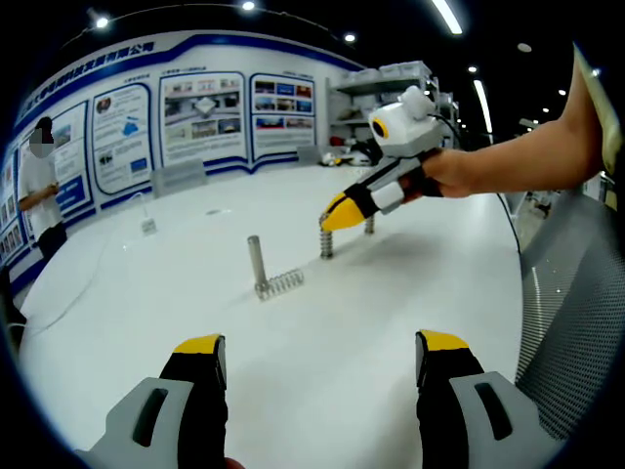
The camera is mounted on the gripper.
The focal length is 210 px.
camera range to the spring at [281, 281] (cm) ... 22.2
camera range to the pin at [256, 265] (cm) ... 19.7
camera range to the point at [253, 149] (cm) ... 217.7
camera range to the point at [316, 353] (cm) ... 14.1
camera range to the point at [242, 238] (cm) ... 32.8
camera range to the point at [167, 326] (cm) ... 15.1
